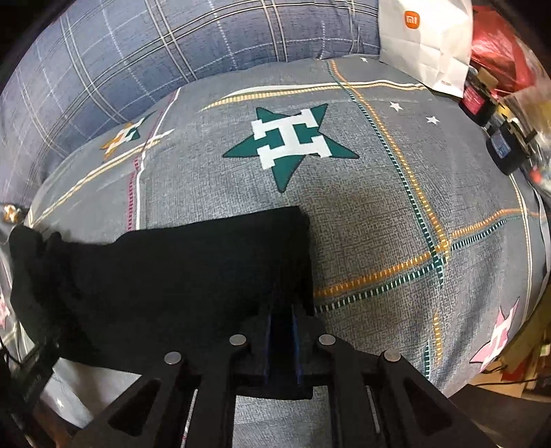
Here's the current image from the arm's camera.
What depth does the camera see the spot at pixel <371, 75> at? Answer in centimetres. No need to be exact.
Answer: 20 cm.
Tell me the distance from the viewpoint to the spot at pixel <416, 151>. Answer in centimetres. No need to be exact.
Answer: 15 cm.
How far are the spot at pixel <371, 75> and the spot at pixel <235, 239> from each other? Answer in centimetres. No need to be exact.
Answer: 28 cm.
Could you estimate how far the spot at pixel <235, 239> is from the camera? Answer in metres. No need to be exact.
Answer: 0.15 m.
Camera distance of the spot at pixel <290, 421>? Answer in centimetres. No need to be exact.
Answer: 11 cm.
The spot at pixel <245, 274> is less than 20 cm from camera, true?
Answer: Yep.
